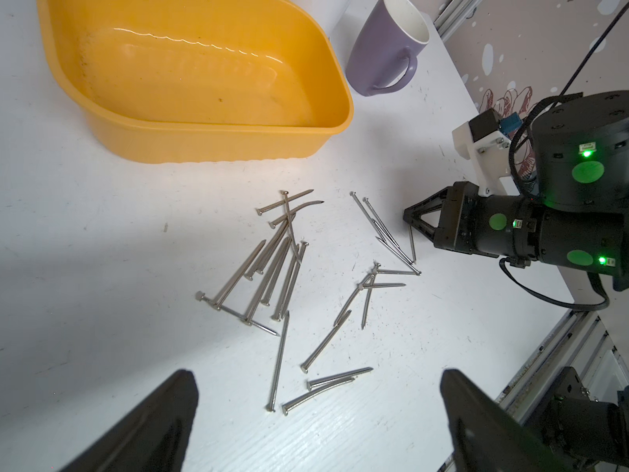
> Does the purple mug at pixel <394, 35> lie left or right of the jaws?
right
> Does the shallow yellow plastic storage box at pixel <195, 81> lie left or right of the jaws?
left
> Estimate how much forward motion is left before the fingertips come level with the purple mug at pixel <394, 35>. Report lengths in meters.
0.336
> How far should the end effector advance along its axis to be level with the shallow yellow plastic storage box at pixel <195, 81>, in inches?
9.8
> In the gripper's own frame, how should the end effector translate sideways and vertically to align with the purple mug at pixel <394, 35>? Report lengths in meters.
0.093 to the right, 0.143 up
